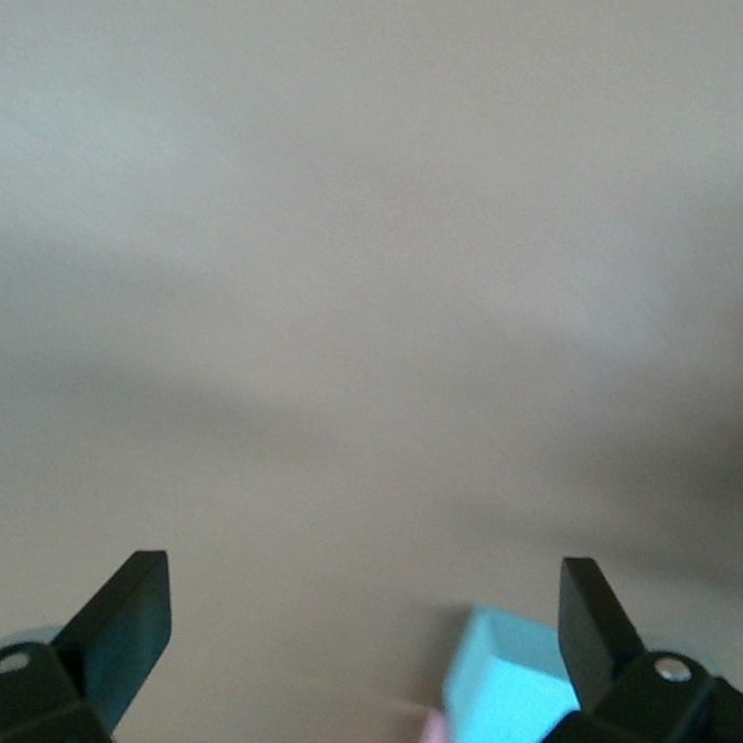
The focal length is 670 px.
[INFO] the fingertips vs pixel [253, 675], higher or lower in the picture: higher
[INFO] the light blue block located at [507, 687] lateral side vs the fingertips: right
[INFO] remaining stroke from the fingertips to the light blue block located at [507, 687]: 15.3 centimetres
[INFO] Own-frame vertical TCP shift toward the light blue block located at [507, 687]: down
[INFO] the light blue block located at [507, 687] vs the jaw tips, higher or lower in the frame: lower
